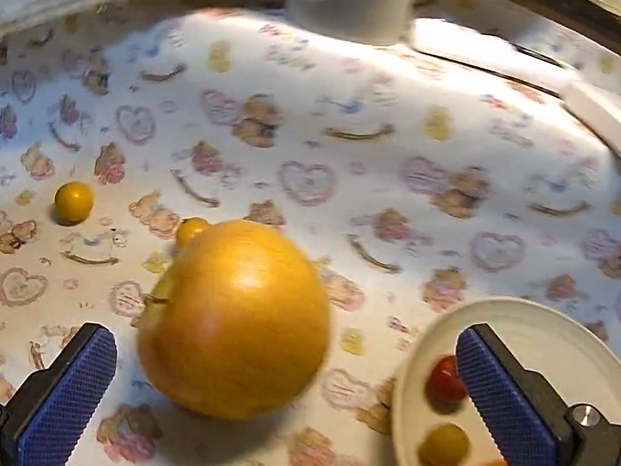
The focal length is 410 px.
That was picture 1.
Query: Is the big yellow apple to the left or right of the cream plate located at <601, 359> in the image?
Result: Left.
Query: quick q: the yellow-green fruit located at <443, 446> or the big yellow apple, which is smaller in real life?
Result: The yellow-green fruit.
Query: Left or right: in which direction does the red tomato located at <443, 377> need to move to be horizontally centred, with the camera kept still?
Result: Left.
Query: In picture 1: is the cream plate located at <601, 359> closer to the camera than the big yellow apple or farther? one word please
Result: Farther.
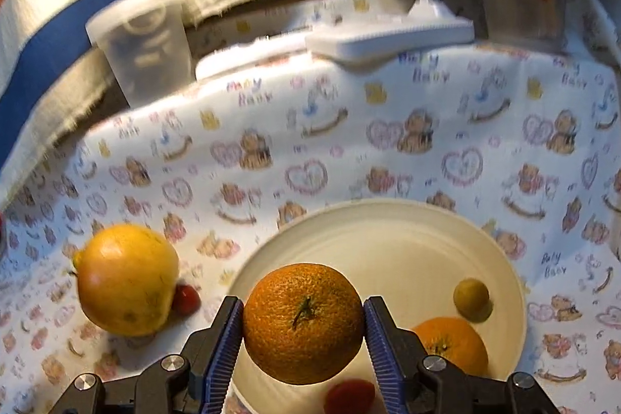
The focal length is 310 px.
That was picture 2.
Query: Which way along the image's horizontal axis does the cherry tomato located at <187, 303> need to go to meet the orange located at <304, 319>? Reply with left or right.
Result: Right.
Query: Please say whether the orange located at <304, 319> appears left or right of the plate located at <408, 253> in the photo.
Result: Left.
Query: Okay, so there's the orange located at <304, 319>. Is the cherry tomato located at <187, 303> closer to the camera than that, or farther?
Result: Farther.
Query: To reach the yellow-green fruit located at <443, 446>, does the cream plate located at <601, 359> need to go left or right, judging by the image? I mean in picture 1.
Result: Left.
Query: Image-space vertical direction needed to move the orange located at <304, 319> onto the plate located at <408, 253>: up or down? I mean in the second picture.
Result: Up.
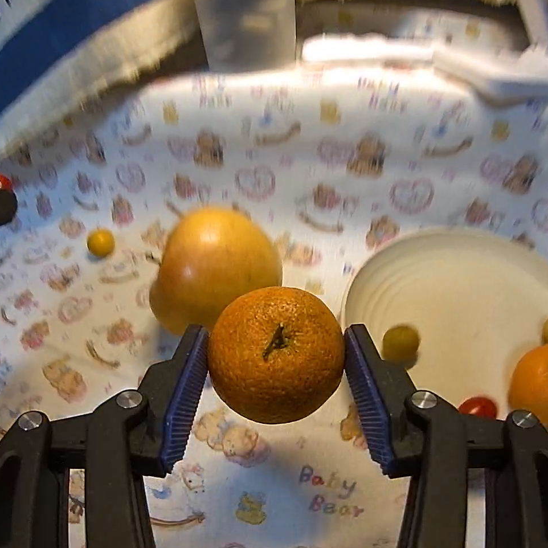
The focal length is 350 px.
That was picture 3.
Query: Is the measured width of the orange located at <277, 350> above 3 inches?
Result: Nope.
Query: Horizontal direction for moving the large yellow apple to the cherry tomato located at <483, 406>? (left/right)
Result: Right.
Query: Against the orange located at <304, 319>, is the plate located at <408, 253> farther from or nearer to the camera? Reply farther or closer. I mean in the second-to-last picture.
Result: Farther.
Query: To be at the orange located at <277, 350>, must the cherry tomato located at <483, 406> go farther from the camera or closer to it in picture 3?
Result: Closer.
